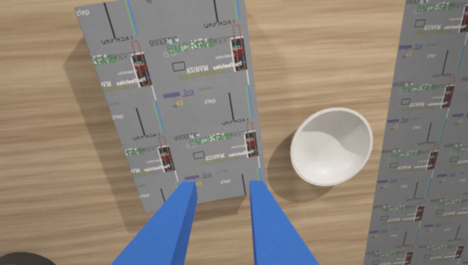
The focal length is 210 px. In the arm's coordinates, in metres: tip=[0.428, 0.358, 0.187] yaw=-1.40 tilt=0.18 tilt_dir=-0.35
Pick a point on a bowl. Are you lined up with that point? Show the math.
Bowl: at (331, 146)
Going straight down, the gripper lands at: (220, 138)
Offset right in the image ~ 0.131 m
Offset up in the image ~ -0.028 m
Image right, in the arm's axes = (cos(yaw), sin(yaw)) = (cos(-1.40), sin(-1.40)) = (0.170, -0.985)
Image up, in the arm's axes = (-sin(yaw), cos(yaw)) = (0.985, 0.170)
Move = offset right * image right + offset up * image up = 0.131 * (0.170, -0.985) + (-0.028) * (0.985, 0.170) = (-0.005, -0.134) m
Goal = tip + move = (0.428, 0.358) + (-0.005, -0.134) = (0.423, 0.224) m
Length of the move = sqrt((-0.005)**2 + (-0.134)**2) = 0.134 m
Lined up (within 0.02 m)? 0.134 >= 0.02, so no
